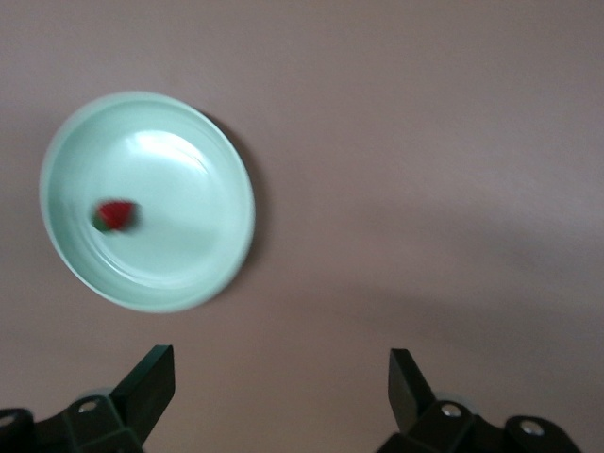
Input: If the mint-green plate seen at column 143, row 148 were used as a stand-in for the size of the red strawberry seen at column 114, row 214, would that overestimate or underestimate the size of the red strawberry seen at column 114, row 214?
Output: overestimate
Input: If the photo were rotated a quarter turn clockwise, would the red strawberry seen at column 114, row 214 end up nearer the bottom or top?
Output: top
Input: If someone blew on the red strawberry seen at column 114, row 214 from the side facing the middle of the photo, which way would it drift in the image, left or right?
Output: left
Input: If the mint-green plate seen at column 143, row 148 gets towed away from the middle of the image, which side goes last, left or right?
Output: right
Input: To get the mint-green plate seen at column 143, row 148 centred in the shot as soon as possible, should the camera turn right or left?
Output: left
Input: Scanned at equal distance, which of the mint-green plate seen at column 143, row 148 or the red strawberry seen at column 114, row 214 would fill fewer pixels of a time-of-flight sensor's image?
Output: the red strawberry
